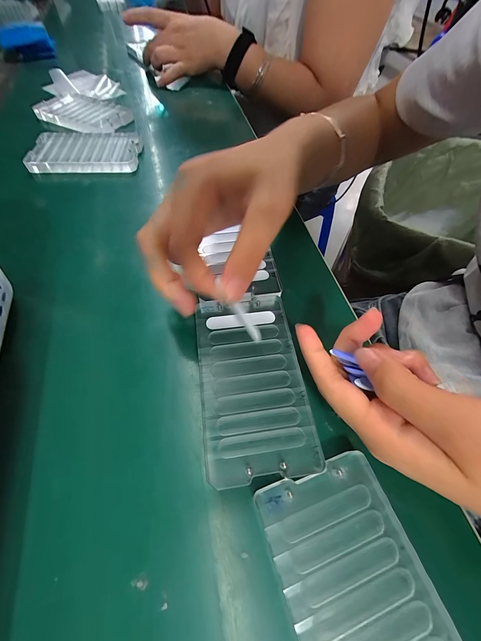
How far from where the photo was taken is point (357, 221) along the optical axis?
1.749ft

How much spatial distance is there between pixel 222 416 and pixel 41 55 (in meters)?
0.728

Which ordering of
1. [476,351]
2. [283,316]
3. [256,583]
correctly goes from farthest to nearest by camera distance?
[476,351], [283,316], [256,583]

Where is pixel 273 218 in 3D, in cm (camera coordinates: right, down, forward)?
(1.8, -5.7, 14.2)

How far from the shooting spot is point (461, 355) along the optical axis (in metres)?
0.266

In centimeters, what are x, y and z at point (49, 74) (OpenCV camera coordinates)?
(-29.7, -38.2, 39.4)

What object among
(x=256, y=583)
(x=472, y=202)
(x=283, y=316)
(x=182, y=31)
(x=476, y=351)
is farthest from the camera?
(x=472, y=202)

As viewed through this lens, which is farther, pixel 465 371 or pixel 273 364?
pixel 465 371

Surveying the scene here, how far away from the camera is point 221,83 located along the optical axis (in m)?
0.452

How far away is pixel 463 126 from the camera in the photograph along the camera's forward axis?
0.226m

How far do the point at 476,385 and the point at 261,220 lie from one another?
0.904ft

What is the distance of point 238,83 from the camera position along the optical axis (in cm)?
43.2

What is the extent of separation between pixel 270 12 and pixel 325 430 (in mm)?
575

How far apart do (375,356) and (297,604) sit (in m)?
0.126

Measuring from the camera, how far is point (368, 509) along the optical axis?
0.136 meters

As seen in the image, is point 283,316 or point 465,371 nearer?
point 283,316

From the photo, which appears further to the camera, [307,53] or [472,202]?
[472,202]

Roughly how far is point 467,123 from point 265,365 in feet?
0.910

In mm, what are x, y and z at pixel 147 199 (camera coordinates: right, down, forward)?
(-100, -130, 273)

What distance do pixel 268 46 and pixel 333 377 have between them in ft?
1.895

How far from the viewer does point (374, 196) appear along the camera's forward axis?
486 mm

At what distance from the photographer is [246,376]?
172mm

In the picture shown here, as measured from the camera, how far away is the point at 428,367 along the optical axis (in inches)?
5.75
